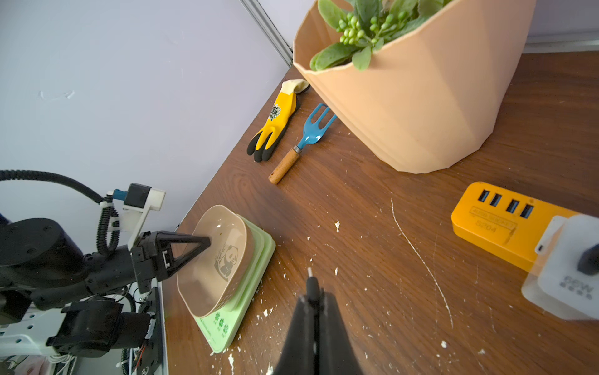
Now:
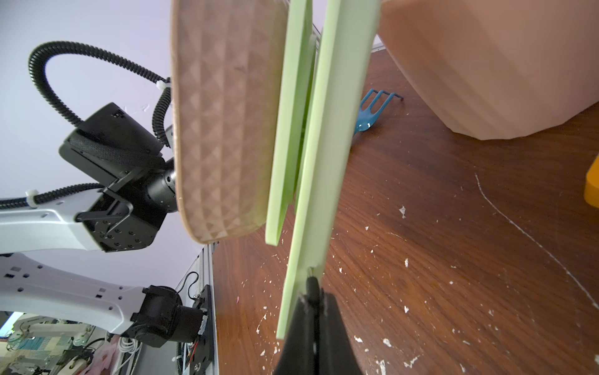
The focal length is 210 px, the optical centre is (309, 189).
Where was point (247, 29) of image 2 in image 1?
moved
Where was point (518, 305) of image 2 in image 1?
[405, 307]
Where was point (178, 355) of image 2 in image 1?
[123, 361]
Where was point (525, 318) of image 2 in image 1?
[408, 317]
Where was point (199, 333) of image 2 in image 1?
[147, 337]
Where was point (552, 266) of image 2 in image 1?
[428, 279]
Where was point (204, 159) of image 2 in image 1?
moved
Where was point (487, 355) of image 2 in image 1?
[382, 345]
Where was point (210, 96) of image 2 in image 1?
moved
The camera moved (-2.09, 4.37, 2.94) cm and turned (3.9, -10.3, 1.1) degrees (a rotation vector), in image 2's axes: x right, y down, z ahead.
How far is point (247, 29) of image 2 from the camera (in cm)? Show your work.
In image 1: it moved, so can't triangulate
Depth ≈ 8.1 cm
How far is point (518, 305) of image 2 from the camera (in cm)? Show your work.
In image 1: (405, 307)
Lens distortion: small, but non-square pixels can throw off triangulation
Depth ≈ 16.1 cm
